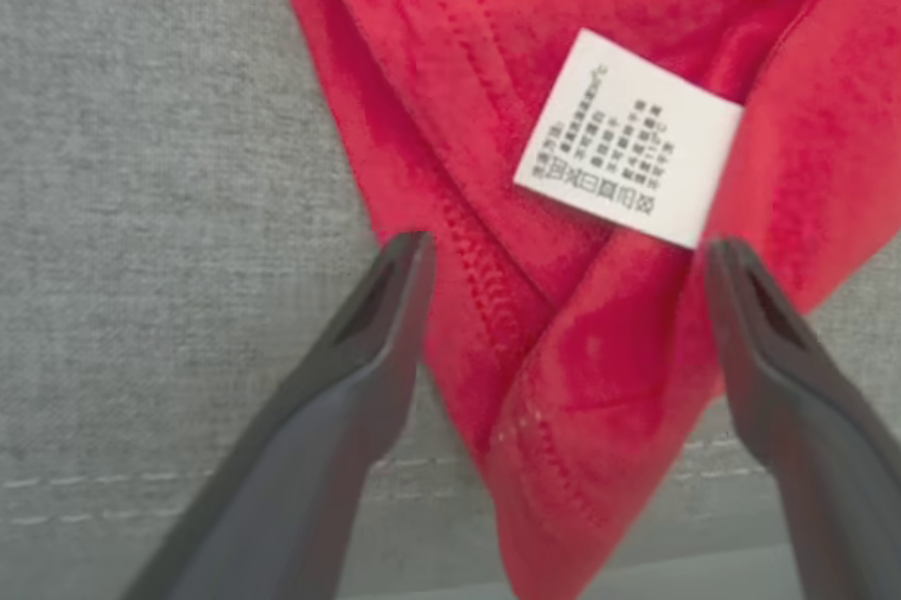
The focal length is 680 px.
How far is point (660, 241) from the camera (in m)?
0.110
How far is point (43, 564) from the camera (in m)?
0.105
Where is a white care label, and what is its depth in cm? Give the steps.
Pixel: (634, 132)
Edges: (546, 104), (718, 176)
Apparent span = √((718 - 546)² + (176 - 104)²) = 186 px
Real span ≈ 3.0 cm
Depth = focal length · real span / apparent span = 680 · 3.0 / 186 = 11.0 cm
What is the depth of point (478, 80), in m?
0.106
